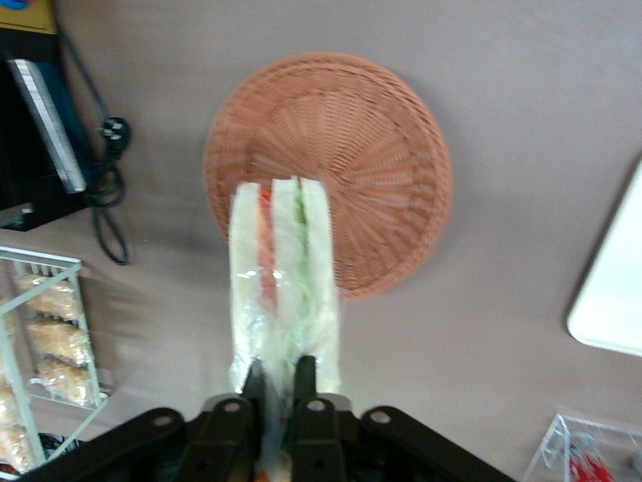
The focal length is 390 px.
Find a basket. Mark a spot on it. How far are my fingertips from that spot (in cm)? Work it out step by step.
Where the fingertips would meet: at (294, 370), depth: about 16.3 cm
Basket: at (333, 119), depth: about 46.0 cm
Forward = object depth - fingertip depth = 46.0 - 16.3 = 29.7 cm
Right of the fingertips: about 2.4 cm
Down from the fingertips: about -20.2 cm
Total distance = sqrt(forward^2 + right^2 + down^2) = sqrt(29.7^2 + 2.4^2 + (-20.2)^2) = 36.0 cm
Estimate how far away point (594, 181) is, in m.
0.442
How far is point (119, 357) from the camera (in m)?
0.715
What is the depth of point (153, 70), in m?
0.495
